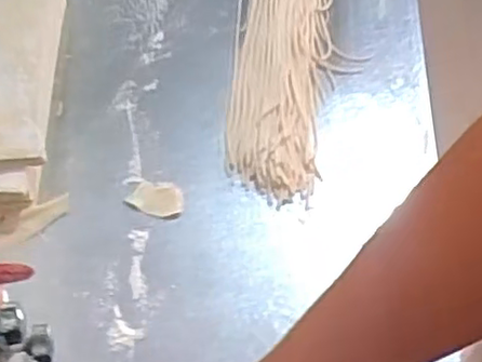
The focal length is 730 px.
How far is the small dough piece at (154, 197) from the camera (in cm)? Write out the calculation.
Edge pixels: (124, 198), (183, 203)
Physical size ≈ 5.8 cm
Size in pixels = √((183 − 124)² + (203 − 198)²) = 59 px
Depth = focal length × physical size / size in pixels = 730 × 5.8 / 59 = 71.8 cm
